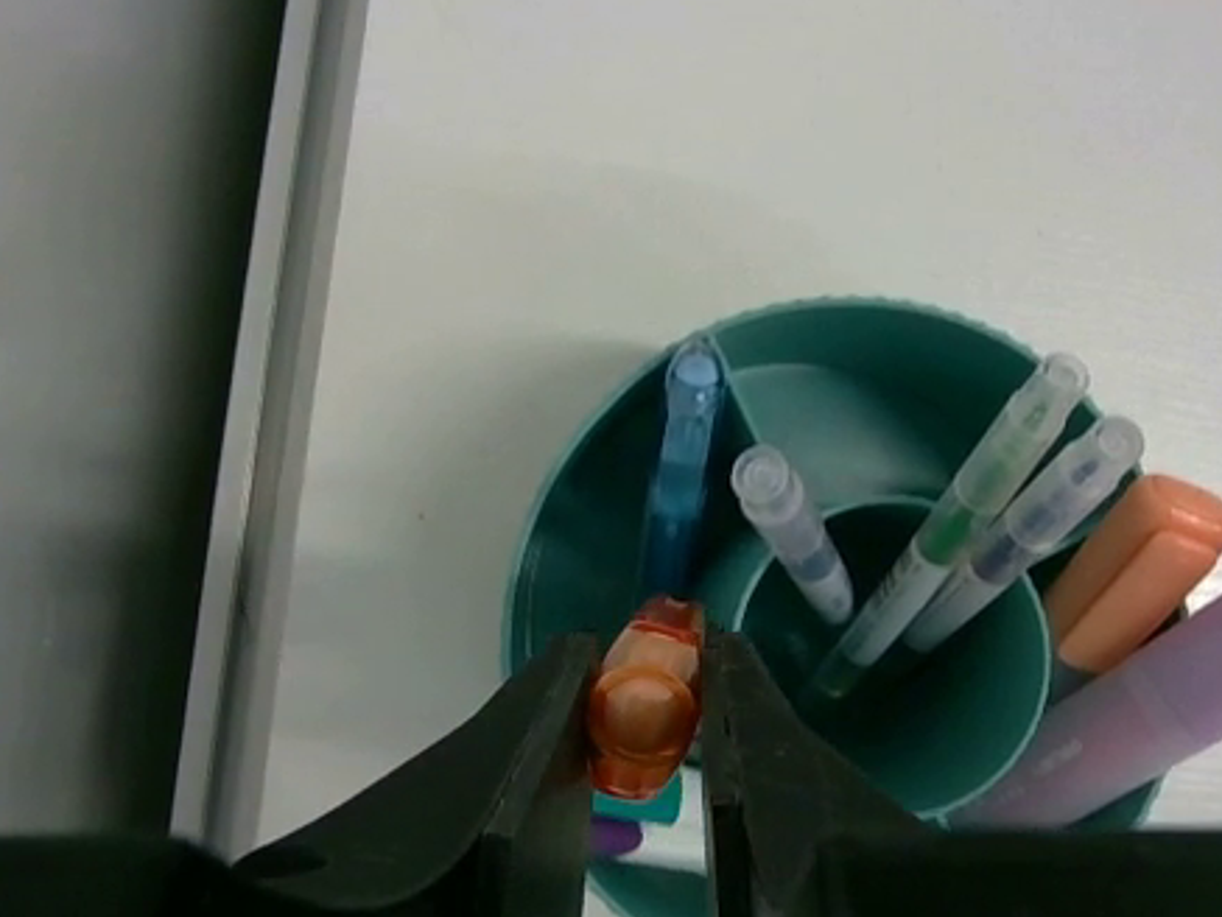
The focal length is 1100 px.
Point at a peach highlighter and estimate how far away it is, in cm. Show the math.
Position in the image: (1131, 560)
Edges: (1060, 666), (1202, 489)
Span in the image = √((1202 − 1060)² + (666 − 489)²) = 227 px
Real span ≈ 4.8 cm
Distance from the camera = focal length × real span / span in the image = 1100 × 4.8 / 227 = 23.3 cm
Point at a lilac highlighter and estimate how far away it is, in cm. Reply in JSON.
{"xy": [1212, 677], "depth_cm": 21.4}
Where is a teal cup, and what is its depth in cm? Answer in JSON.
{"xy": [555, 535], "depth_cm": 22.7}
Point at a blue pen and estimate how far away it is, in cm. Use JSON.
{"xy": [680, 448], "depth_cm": 21.6}
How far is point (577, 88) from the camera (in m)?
0.32
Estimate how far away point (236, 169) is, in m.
0.40
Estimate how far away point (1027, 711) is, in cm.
21.0
